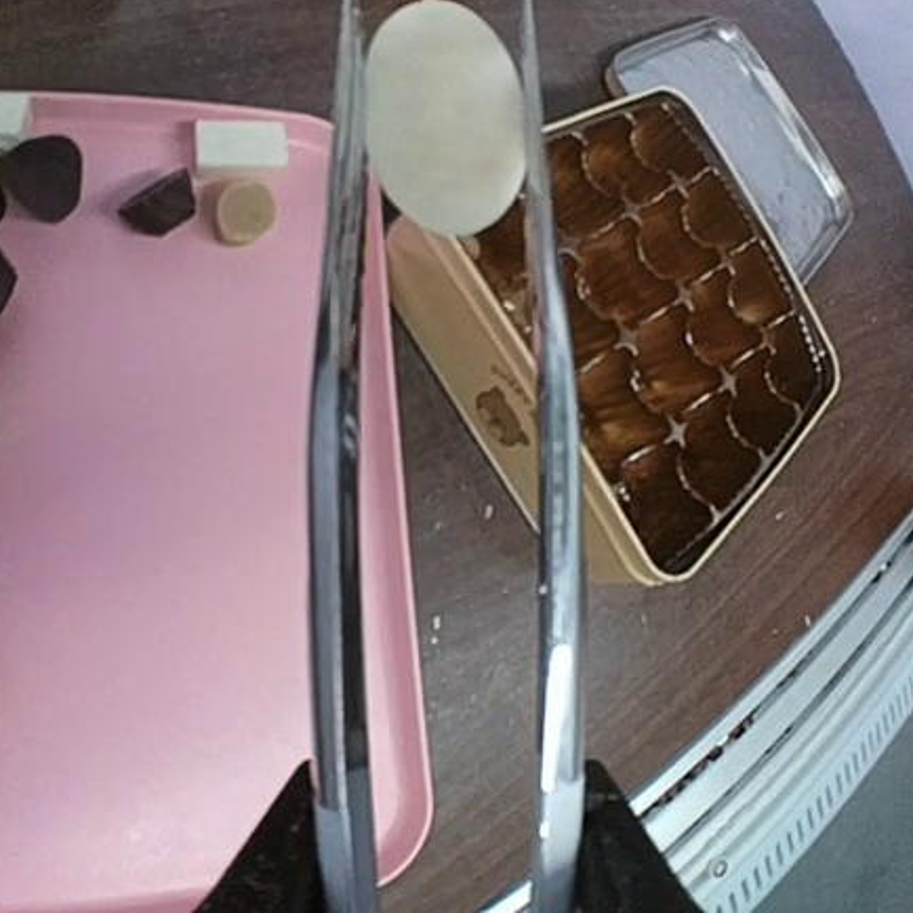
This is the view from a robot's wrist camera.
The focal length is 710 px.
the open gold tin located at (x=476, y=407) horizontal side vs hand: right
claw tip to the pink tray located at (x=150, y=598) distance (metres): 0.165
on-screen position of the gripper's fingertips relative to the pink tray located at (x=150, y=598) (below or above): below
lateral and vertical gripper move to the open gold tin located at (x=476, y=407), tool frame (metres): right: 0.011, down: 0.022
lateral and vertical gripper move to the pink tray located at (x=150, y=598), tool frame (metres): left: 0.102, down: 0.059
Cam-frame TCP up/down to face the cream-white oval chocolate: up
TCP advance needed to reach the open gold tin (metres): 0.199
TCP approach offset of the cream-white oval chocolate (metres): 0.049
